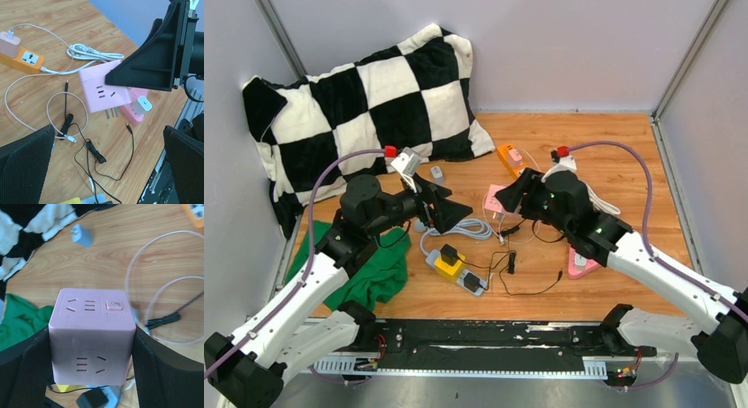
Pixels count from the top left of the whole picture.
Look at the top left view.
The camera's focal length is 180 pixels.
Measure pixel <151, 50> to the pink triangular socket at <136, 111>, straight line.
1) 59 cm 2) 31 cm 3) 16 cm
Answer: 2
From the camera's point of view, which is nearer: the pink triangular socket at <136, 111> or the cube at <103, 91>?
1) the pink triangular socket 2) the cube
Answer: 2
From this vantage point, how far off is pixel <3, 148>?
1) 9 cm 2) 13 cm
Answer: 1
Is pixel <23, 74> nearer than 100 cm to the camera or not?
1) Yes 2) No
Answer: 1
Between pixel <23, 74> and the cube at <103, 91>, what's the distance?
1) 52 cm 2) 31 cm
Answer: 2
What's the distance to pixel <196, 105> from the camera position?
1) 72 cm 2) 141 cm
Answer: 1
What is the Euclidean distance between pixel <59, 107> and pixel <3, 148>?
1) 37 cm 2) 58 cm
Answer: 1
